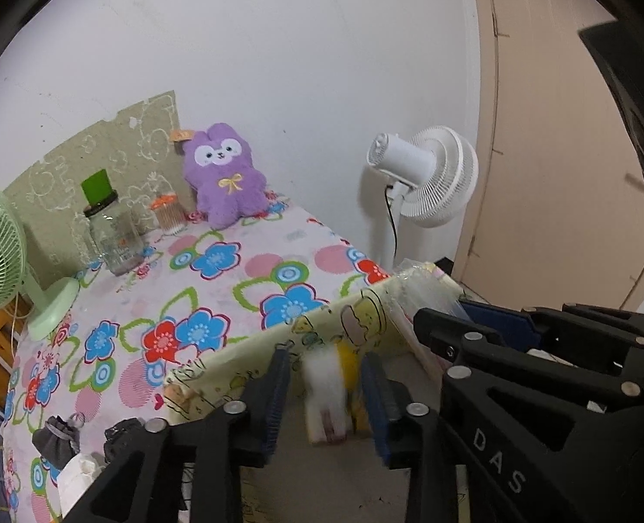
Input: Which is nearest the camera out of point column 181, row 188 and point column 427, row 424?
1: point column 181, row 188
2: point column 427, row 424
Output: 2
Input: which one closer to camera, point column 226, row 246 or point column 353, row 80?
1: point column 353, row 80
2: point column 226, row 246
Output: 2
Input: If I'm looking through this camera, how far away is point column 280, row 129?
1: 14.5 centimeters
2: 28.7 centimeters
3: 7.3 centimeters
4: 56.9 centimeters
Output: 4
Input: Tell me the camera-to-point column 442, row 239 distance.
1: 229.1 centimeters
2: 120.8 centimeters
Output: 2
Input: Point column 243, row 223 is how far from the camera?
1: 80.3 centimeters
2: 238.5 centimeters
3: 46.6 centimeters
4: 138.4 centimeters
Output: 3
